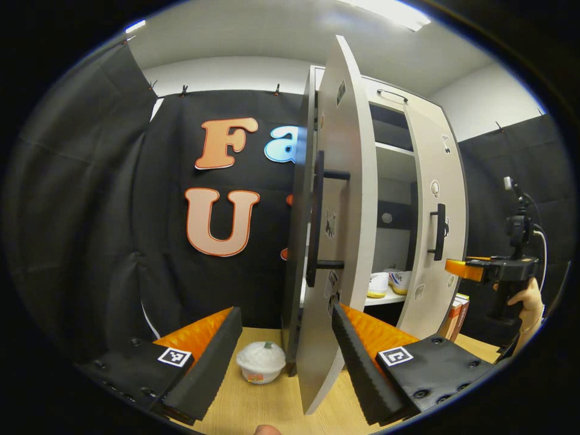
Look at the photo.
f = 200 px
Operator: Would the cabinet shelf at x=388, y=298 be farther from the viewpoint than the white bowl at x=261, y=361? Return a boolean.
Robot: true
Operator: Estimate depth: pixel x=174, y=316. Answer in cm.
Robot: 61.9
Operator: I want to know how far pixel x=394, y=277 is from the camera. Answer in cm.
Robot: 46.4
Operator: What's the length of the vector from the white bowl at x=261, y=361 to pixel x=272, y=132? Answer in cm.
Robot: 84.9
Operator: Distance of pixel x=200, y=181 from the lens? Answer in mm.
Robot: 662
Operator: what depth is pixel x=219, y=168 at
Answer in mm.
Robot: 671
